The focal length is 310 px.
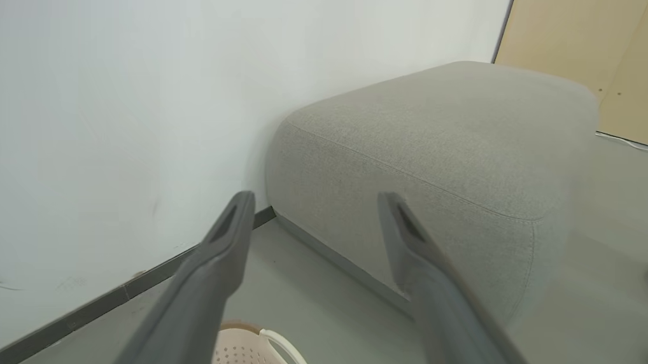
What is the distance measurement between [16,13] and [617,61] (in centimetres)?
205.5

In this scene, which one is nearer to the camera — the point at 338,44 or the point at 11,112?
the point at 11,112

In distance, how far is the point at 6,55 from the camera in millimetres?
348

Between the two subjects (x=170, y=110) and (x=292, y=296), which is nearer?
(x=170, y=110)

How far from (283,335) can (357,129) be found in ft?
1.345

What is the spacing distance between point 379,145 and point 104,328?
2.021 feet

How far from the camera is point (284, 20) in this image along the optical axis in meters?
0.619

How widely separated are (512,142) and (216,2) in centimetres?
56.6

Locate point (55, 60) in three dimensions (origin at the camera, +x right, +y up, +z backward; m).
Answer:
(-0.357, 0.160, -0.386)

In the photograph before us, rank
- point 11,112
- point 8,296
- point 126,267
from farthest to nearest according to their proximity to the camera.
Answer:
point 126,267
point 8,296
point 11,112

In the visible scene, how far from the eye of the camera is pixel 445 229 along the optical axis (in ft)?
1.494

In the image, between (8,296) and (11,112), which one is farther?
(8,296)

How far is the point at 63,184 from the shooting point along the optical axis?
463 millimetres

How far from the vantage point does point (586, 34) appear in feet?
4.514

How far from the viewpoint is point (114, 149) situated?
0.495 meters

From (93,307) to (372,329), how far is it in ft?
1.747

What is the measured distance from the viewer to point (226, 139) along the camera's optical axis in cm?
65.0

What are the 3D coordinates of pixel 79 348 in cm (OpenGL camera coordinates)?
(-43.6, -29.8, -55.4)

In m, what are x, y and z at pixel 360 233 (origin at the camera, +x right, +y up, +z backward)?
(0.066, -0.092, -0.565)

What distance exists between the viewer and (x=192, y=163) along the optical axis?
0.617 m

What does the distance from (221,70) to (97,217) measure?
1.105ft

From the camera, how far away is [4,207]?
41.8 centimetres

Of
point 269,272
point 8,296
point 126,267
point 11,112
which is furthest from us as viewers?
point 269,272
